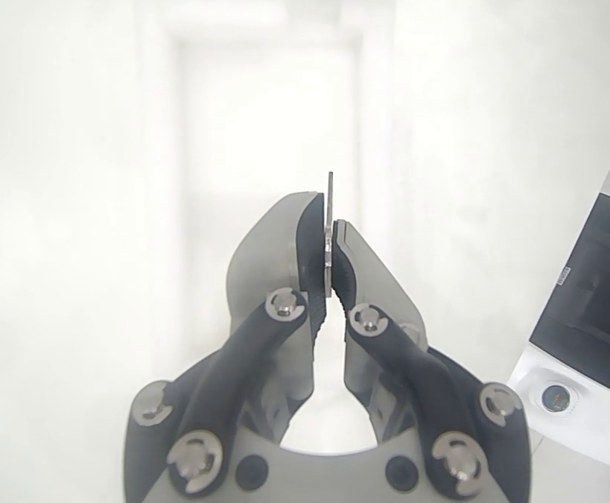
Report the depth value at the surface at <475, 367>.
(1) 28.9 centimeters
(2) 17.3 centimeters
(1) 28.9 centimeters
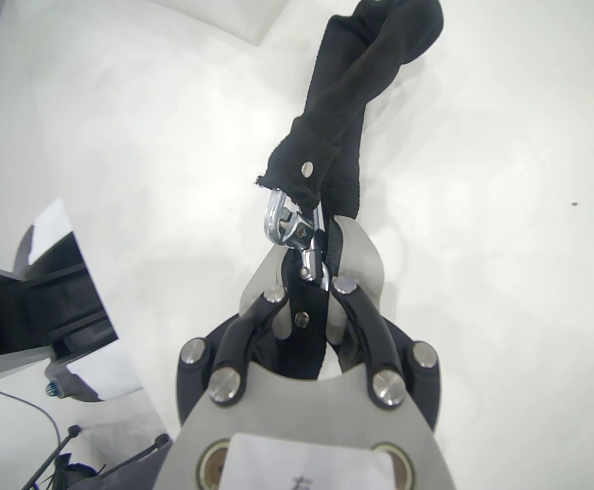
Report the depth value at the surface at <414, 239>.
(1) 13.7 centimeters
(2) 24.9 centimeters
(1) 13.7 centimeters
